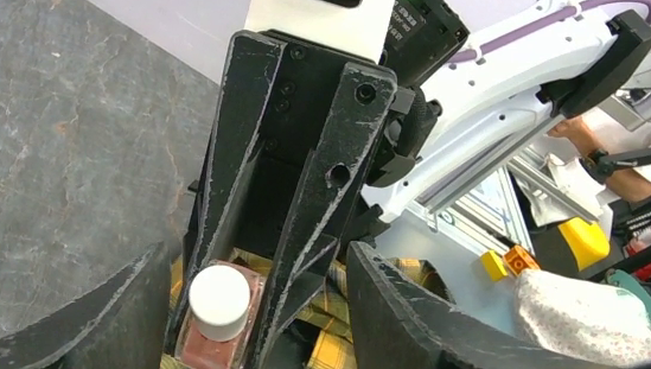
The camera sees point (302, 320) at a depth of 22.3in.
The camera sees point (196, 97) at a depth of 28.7in.
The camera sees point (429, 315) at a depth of 3.7in.
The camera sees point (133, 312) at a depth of 3.6in.
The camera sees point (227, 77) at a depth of 7.8in.
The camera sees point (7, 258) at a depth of 16.3in.
